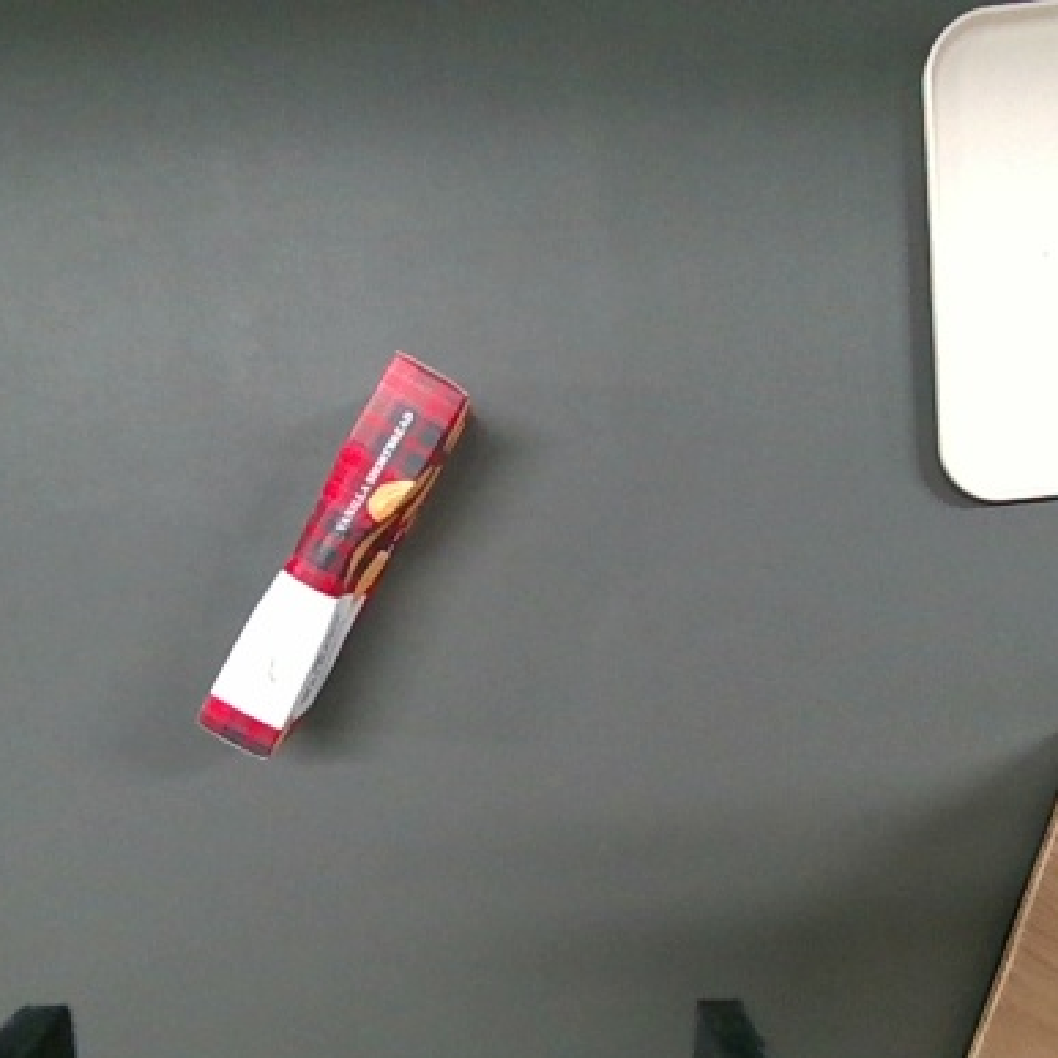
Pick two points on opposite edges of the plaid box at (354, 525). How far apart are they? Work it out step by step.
True size ~ 21.2 cm
Opposite edges: (235, 745), (436, 376)
Apparent size = sqrt((436 - 235)**2 + (745 - 376)**2) = 420 px
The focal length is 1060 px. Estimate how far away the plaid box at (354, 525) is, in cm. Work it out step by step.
Distance = focal length * true size / apparent size = 1060 * 21.2 / 420 = 53.5 cm
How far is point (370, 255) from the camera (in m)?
0.602
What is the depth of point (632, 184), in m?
0.596
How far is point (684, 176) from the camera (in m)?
0.595
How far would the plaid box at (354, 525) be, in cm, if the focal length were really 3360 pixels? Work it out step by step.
Distance = focal length * true size / apparent size = 3360 * 21.2 / 420 = 169.6 cm
